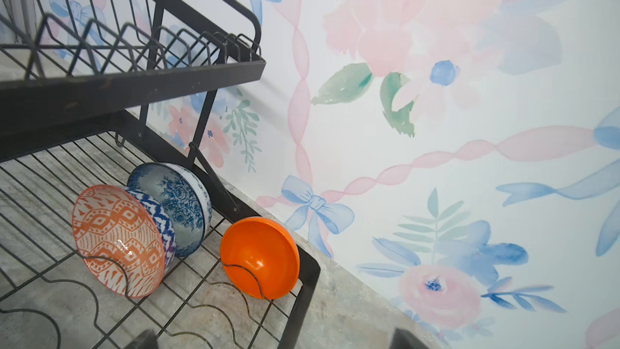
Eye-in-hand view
Operator: If this image were projected onto a see-through screen, is the rack at 36,325 on the left or right for viewers behind the screen?
Robot: right
Operator: To turn away from the rack at 36,325, should the wrist camera pan left or right?
Robot: right
Operator: Suppose the orange-white geometric bowl at 115,230 gets nudged to the left in the picture; would it end up more centred?
Robot: no
